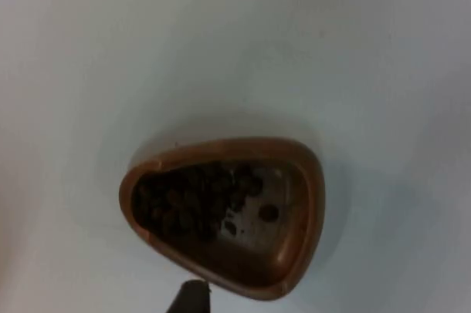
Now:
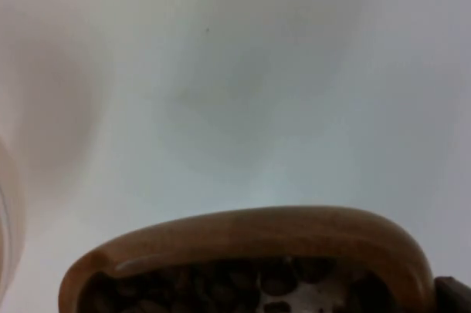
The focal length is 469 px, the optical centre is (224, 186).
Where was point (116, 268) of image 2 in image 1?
moved
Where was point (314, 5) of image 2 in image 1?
[305, 125]
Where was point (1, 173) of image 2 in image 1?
out of view
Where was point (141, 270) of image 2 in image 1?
on the gripper
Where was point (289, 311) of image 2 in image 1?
moved
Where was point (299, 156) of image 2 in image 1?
out of view
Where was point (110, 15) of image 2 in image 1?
[30, 118]
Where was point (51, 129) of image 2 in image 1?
out of view
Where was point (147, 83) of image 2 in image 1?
[78, 211]
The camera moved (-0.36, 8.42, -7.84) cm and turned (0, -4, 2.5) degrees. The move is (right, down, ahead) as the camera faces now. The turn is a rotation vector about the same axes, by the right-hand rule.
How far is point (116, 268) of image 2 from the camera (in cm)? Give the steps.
Match in image 1: it moved, so can't triangulate
Depth ≈ 12.0 cm
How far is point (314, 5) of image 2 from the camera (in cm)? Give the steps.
Match in image 1: (305, 125)
Lens distortion: small
Without the rotation = (305, 125) rotated by (0, 4, -2.5) degrees = (336, 120)
Parallax in y = 120 - 5 = 115 px
Pixels from centre = 120 - 186 = -66 px
Depth = (focal length × move down - pixels from centre × move ahead) / parallax = (469 × 8.42 - (-66) × (-7.84)) / 115 = (3948.98 - 517.44) / 115 = 3431.54 / 115 = 29.8 cm
